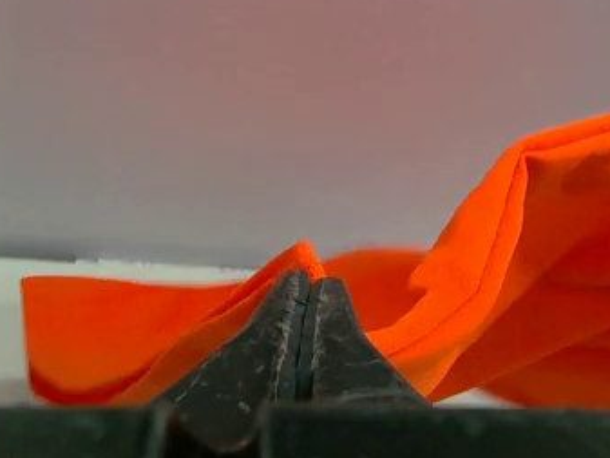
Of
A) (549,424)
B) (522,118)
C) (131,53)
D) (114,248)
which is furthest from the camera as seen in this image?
(114,248)

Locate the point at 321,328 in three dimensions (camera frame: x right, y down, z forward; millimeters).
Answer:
(3, 15, 111)

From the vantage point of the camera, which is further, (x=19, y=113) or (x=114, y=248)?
(x=114, y=248)

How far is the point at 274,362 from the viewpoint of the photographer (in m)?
0.10

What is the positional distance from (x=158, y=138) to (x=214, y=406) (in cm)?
57.9

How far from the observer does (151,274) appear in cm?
76.0

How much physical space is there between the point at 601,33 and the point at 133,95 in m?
0.41

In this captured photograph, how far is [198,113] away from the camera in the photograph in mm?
622

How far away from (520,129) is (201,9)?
0.34 meters

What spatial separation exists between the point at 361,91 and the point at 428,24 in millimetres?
86

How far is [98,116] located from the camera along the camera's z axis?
60.7 cm

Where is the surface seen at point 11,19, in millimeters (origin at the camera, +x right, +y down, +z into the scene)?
(-212, -152, 520)

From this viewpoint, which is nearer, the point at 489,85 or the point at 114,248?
the point at 489,85

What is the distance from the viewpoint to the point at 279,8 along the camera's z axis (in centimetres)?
54.8

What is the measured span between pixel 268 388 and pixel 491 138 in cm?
66.0

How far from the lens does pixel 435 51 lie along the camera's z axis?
1.988 feet

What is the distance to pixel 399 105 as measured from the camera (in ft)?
2.13

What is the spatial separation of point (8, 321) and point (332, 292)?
0.61 m

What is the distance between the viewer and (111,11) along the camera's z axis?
52.8 cm

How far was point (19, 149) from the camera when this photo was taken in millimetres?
622

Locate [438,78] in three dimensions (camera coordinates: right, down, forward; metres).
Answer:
(0.121, -0.135, 0.633)

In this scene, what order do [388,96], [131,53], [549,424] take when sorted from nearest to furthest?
[549,424] < [131,53] < [388,96]

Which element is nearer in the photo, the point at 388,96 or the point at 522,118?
the point at 388,96
